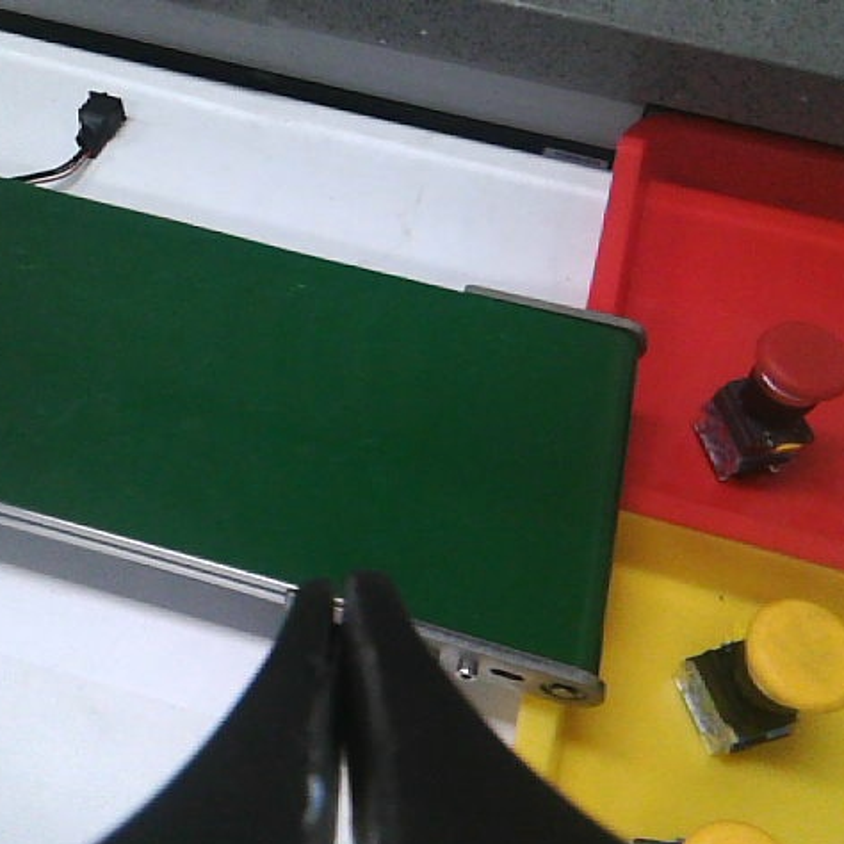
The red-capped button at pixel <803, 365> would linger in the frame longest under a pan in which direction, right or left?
Right
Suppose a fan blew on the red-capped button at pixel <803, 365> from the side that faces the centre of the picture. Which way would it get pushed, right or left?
Right
